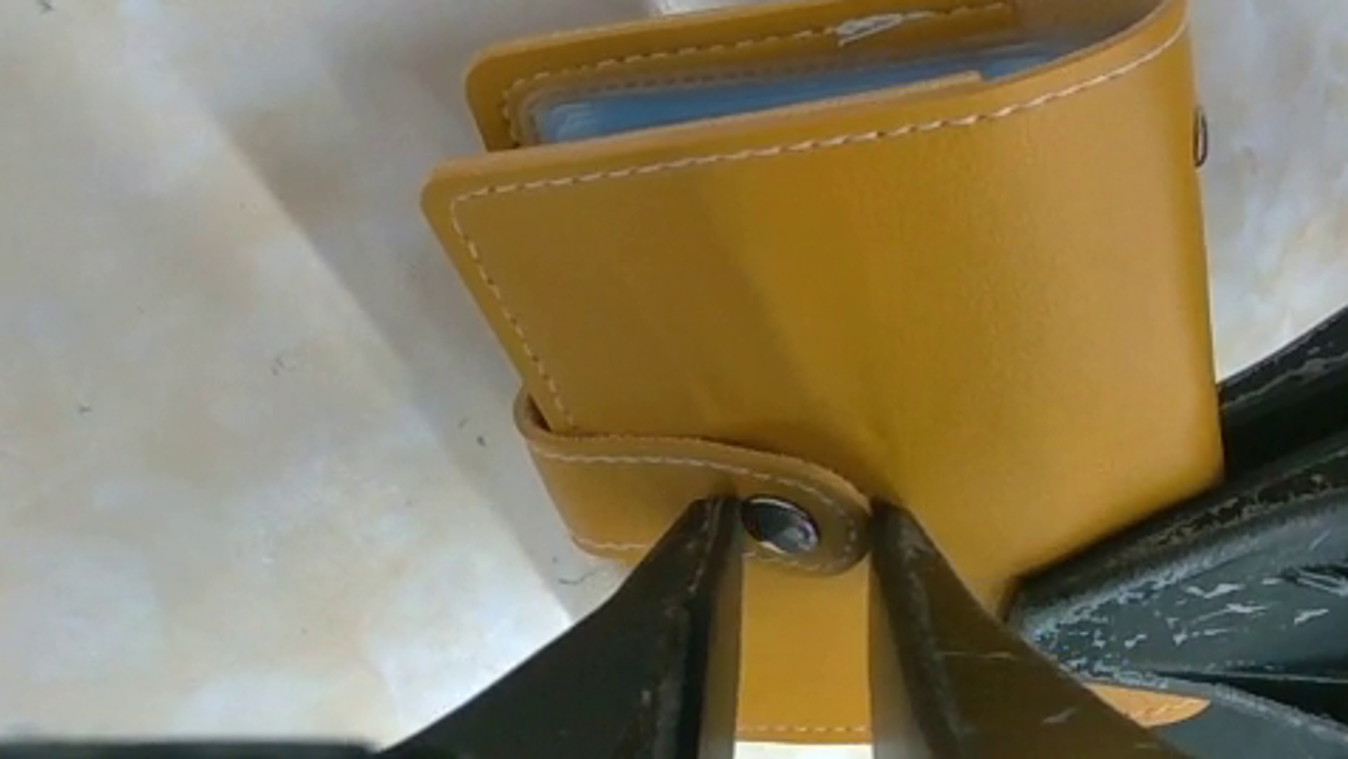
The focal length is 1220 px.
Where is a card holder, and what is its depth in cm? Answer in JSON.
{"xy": [813, 224], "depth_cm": 11.7}
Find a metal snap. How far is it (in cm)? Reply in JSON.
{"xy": [779, 523], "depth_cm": 14.1}
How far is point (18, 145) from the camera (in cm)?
13.3
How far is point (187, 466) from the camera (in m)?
0.153
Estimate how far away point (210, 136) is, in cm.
14.2
